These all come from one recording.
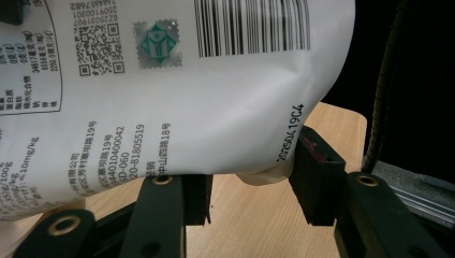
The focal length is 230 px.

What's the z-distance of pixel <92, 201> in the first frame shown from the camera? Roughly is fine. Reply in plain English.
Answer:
Looking through the camera, pixel <92, 201> in the first frame shown is about 252 millimeters away.
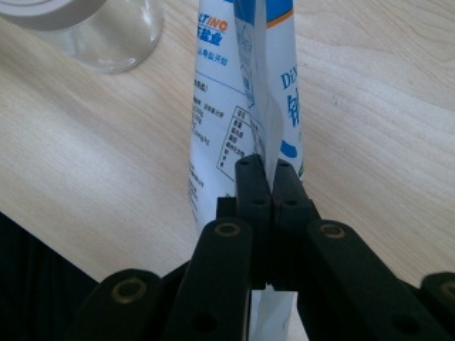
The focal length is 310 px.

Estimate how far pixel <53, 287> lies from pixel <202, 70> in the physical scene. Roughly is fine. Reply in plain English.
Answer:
The direct distance between pixel <202, 70> and pixel <53, 287> works out to 284 millimeters.
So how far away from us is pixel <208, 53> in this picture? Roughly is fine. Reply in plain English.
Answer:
The camera depth at pixel <208, 53> is 133 millimeters.
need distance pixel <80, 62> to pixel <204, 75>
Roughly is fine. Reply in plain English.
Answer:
Pixel <204, 75> lies at a distance from pixel <80, 62> of about 120 millimeters.
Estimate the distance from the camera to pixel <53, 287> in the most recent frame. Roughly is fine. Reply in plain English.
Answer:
The distance from the camera to pixel <53, 287> in the most recent frame is 308 millimeters.
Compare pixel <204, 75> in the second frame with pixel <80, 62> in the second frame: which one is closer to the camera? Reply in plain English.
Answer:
From the camera's viewpoint, the closer of pixel <204, 75> in the second frame and pixel <80, 62> in the second frame is pixel <204, 75> in the second frame.
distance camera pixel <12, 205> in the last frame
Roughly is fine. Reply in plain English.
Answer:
Pixel <12, 205> in the last frame lies at roughly 242 millimeters from the camera.
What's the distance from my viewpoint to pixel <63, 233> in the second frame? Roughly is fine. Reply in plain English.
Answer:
Seen from the camera, pixel <63, 233> in the second frame lies at a depth of 240 millimeters.
